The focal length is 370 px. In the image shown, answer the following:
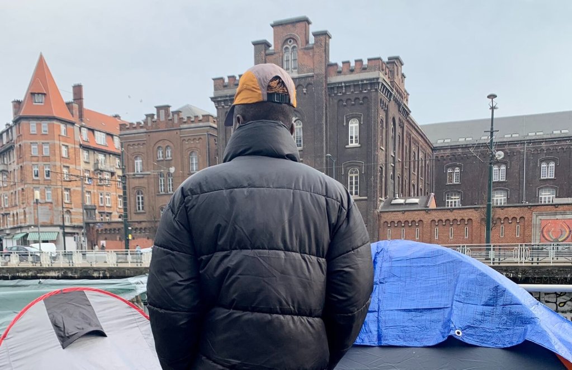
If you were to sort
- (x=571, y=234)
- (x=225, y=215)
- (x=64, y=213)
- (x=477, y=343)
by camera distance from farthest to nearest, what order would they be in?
1. (x=64, y=213)
2. (x=571, y=234)
3. (x=477, y=343)
4. (x=225, y=215)

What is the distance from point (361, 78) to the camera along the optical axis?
26359mm

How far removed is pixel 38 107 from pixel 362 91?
110ft

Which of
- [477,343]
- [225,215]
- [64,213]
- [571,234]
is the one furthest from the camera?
[64,213]

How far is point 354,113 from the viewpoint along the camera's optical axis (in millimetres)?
27016

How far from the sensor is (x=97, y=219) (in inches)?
1679

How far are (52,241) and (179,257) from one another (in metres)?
42.8

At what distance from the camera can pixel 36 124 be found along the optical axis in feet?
124

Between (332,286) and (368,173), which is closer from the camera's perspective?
(332,286)

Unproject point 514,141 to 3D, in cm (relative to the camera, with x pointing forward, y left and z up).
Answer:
(4203, -2616, 493)

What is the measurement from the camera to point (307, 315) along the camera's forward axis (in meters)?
1.41

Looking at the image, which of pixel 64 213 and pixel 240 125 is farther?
pixel 64 213

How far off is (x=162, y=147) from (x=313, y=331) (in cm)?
3538

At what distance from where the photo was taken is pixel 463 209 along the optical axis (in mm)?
24312

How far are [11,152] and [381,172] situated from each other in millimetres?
40479

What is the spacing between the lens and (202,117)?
111 feet

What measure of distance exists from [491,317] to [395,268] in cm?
98

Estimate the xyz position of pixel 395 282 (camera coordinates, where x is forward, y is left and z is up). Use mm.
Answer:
(3906, -1159, -1034)

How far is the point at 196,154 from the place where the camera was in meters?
33.8

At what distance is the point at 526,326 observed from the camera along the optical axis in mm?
3162

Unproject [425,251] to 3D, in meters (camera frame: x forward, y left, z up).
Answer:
(3.88, -1.47, -0.70)

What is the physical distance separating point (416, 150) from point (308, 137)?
1626 cm
